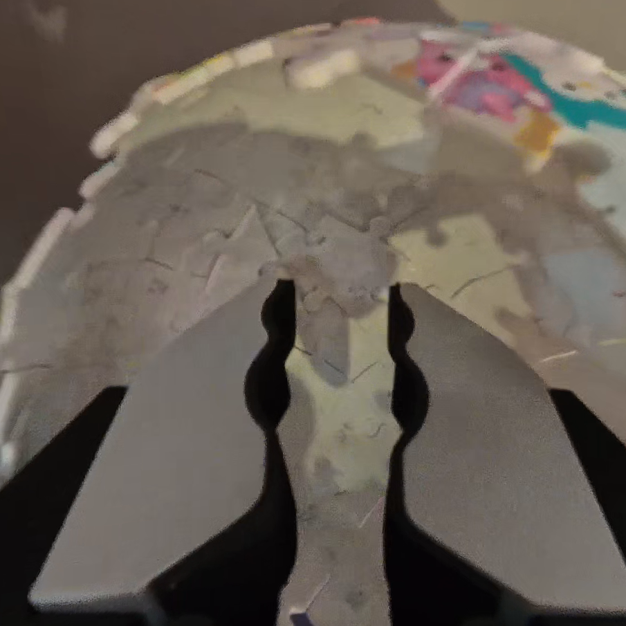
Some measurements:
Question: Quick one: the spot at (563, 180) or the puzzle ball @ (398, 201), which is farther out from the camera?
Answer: the puzzle ball @ (398, 201)

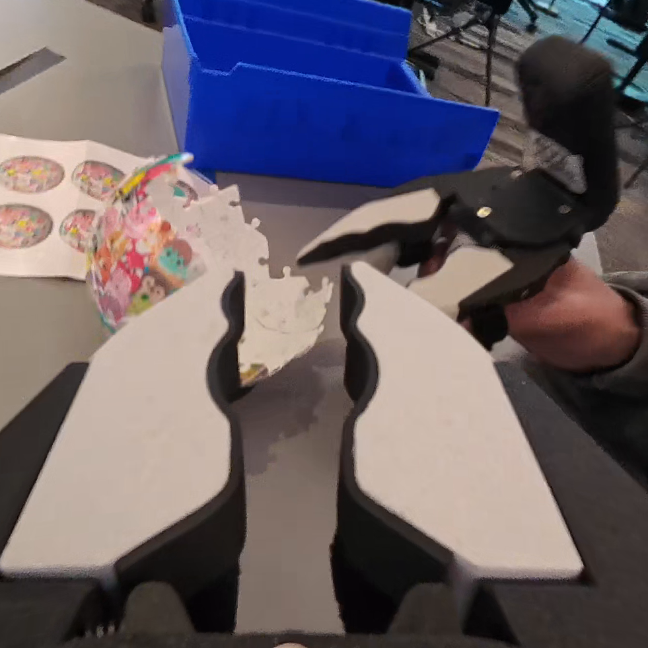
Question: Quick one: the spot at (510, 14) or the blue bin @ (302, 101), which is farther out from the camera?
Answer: the spot at (510, 14)

